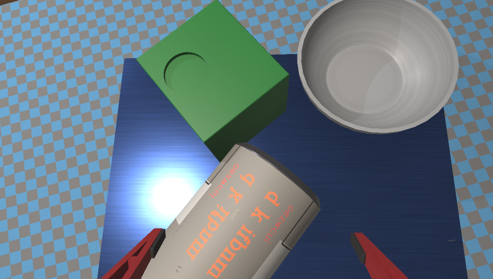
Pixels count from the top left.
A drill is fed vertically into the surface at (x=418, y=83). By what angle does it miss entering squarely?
45 degrees
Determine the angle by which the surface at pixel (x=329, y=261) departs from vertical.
90 degrees
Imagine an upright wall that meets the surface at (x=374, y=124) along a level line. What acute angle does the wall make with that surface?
41 degrees
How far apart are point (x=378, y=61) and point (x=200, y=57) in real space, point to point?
15.6 cm
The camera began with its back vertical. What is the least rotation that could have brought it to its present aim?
74 degrees
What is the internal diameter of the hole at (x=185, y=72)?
3.0 cm
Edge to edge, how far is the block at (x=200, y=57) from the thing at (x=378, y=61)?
1.3 cm
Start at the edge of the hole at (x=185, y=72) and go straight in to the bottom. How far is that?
0.3 cm
